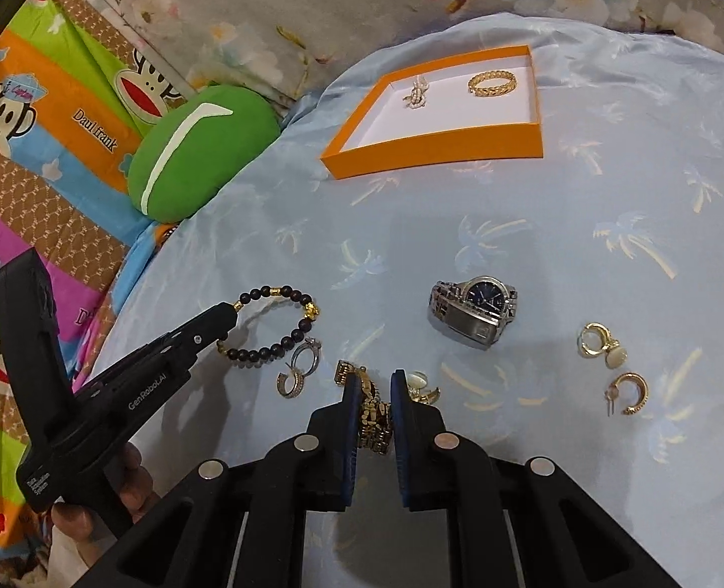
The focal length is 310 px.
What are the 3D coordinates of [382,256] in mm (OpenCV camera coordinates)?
(13, -25, 201)

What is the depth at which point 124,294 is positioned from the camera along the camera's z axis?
48.3cm

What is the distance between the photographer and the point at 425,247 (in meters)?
0.188

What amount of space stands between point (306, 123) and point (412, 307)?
421 millimetres

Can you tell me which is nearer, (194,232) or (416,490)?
(416,490)

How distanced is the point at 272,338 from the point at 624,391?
0.204 metres

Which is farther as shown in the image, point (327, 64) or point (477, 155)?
point (327, 64)

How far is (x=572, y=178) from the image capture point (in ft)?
0.534

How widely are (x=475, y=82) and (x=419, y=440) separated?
0.372 meters

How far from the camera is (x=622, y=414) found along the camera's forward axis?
8.3 cm

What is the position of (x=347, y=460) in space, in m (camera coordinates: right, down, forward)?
(-0.004, 0.045, 0.075)

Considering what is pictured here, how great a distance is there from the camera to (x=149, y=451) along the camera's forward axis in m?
0.203

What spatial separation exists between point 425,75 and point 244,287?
349 mm

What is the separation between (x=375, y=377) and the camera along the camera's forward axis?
0.495 feet

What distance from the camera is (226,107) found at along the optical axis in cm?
50.3

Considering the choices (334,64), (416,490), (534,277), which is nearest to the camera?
(416,490)

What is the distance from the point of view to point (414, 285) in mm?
174

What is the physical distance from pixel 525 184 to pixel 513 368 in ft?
0.426

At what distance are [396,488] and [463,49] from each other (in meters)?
0.461

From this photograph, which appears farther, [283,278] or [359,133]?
[359,133]

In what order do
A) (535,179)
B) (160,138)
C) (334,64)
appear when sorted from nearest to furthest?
1. (535,179)
2. (334,64)
3. (160,138)

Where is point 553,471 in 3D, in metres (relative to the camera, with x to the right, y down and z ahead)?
(0.048, 0.044, 0.058)

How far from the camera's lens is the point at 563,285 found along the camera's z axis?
129mm
